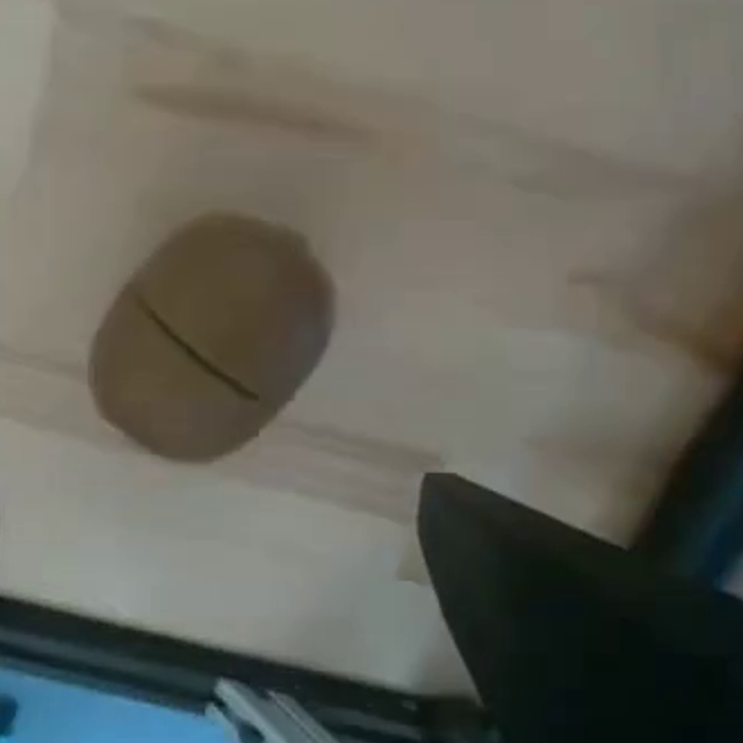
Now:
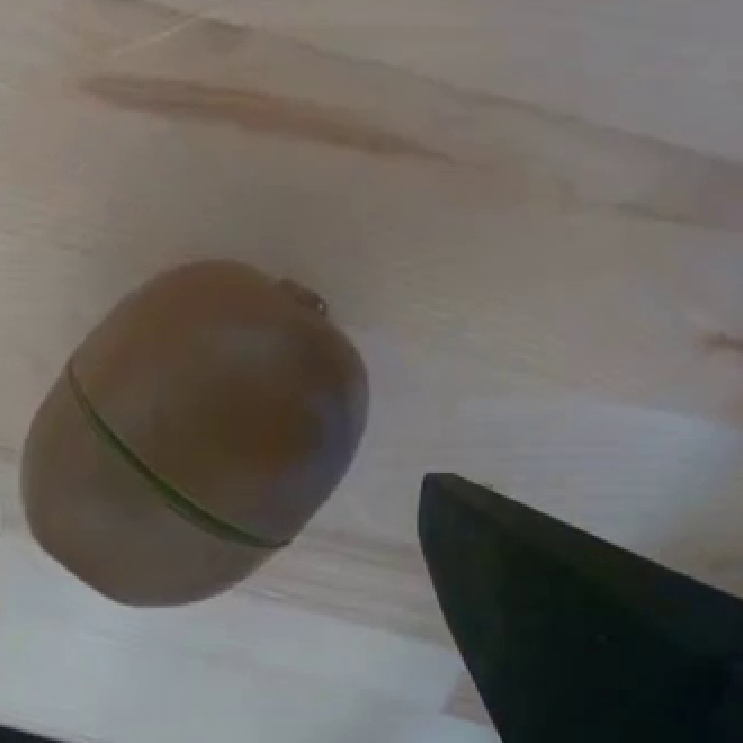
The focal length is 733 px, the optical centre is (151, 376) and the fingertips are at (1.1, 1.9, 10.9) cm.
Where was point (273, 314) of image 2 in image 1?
[274, 243]
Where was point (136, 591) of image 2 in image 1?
[178, 448]
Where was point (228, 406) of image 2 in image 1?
[247, 303]
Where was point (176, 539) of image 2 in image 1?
[209, 396]
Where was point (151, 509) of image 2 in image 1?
[194, 376]
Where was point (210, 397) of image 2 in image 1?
[236, 298]
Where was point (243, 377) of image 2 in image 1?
[257, 284]
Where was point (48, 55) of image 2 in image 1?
[112, 70]
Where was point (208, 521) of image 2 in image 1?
[232, 383]
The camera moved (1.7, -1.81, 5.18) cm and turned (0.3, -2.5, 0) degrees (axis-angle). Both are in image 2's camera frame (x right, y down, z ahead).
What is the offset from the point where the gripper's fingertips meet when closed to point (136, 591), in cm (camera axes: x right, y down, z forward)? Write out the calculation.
Match in image 1: (178, 448)
Lens distortion: small
Corrected for the turn = (178, 448) rotated by (-0.3, 2.5, 0) degrees = (210, 452)
Parallax in y = 452 − 591 = -139 px
Pixels from centre = 452 − 376 = 76 px
Depth = (focal length × move down − pixels from centre × move ahead) / parallax = (733 × (-1.81) − 76 × 5.18) / (-139) = (-1326.73 − 393.68) / (-139) = -1720.41 / (-139) = 12.4 cm
Right of the camera = (x − centre x) × depth / focal length = (136 − 151) × 12.4 / 733 = -0.3 cm
Down from the camera = (y − centre y) × depth / focal length = (591 − 376) × 12.4 / 733 = 3.6 cm
Offset = (right, down, depth) − fingertips = (-0.3, 3.6, 12.4) − (1.1, 1.9, 10.9) = (-1.4, 1.7, 1.5) cm
Between the fingers? no
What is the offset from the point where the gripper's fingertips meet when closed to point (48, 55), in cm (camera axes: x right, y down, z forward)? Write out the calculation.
Match in image 1: (112, 70)
Lens distortion: small
Corrected for the turn = (112, 70) rotated by (-0.3, 2.5, 0) degrees = (144, 75)
Parallax in x = 144 − 48 = 96 px
Pixels from centre = 144 − 151 = -7 px
Depth = (focal length × move right − pixels from centre × move ahead) / parallax = (733 × 1.7 − (-7) × 5.18) / 96 = (1246.1 − (-36.26)) / 96 = 1282.36 / 96 = 13.4 cm
Right of the camera = (x − centre x) × depth / focal length = (48 − 151) × 13.4 / 733 = -1.9 cm
Down from the camera = (y − centre y) × depth / focal length = (55 − 376) × 13.4 / 733 = -5.9 cm
Offset = (right, down, depth) − fingertips = (-1.9, -5.9, 13.4) − (1.1, 1.9, 10.9) = (-3.0, -7.8, 2.5) cm
Between the fingers? no
